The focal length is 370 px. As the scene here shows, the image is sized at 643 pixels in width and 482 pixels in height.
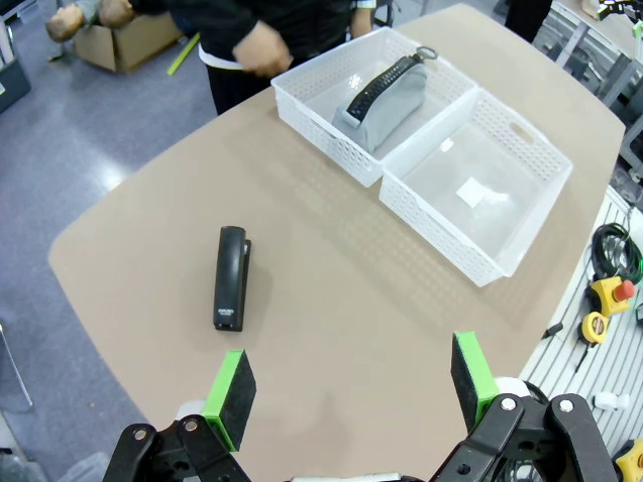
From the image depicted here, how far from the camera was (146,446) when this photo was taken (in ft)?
0.269

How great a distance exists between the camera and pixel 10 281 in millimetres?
1277

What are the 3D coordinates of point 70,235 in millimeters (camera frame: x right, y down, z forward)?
(-366, -9, 447)

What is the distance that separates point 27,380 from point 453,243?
1660 mm

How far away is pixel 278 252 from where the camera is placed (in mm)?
470

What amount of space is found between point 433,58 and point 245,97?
44.9 cm

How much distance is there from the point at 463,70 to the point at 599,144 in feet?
1.223

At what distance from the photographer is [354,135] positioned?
0.514 meters

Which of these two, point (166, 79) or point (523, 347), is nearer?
point (523, 347)

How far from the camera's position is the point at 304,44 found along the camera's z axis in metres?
0.698

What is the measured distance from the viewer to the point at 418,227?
490 mm

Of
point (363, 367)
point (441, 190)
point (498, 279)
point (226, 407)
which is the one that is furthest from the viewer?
point (441, 190)

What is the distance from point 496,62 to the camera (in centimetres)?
73.7

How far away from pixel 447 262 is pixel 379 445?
258 millimetres

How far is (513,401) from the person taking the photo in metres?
0.086

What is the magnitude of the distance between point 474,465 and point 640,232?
98.4 cm

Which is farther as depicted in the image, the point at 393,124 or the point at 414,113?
the point at 414,113

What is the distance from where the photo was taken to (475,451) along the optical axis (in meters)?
0.071

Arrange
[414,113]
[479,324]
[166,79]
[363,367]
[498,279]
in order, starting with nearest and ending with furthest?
[363,367] → [479,324] → [498,279] → [414,113] → [166,79]

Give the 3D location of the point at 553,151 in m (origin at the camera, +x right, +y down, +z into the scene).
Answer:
(0.391, -0.152, 0.520)

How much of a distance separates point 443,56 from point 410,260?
1.684 feet

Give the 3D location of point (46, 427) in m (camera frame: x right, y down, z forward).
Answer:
(-1.108, 0.744, 1.035)
